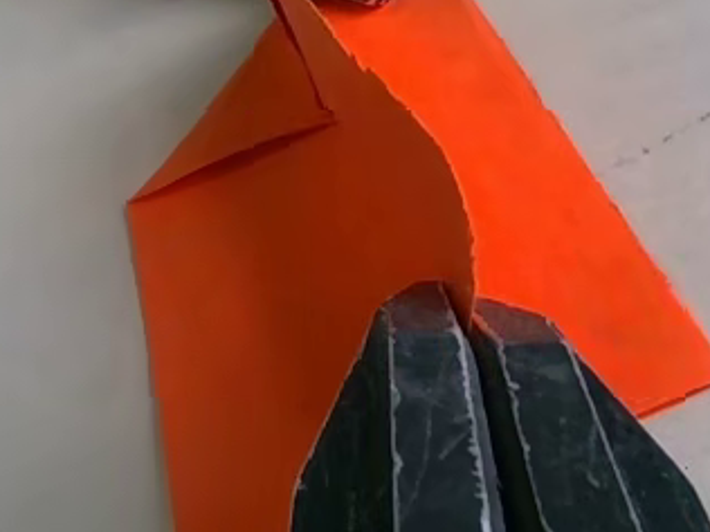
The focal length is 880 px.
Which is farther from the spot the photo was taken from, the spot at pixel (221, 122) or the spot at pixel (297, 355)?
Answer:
spot at pixel (221, 122)
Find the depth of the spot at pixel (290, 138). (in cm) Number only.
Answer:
14.1
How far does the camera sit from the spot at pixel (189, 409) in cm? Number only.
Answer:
12.8
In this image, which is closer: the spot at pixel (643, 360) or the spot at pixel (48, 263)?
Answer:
spot at pixel (643, 360)
